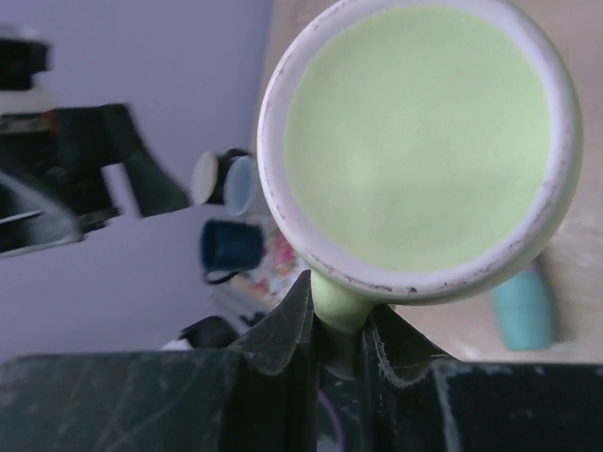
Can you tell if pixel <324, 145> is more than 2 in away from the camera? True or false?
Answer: True.
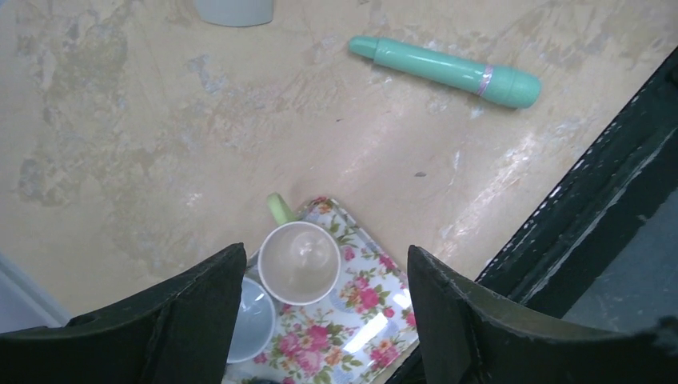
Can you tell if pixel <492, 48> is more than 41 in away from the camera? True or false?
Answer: False.
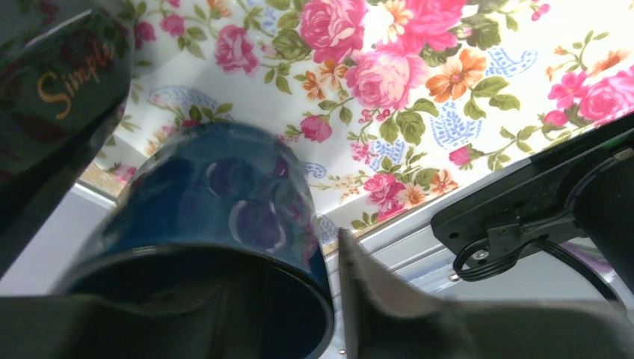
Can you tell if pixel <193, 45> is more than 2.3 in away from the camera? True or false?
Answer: True.
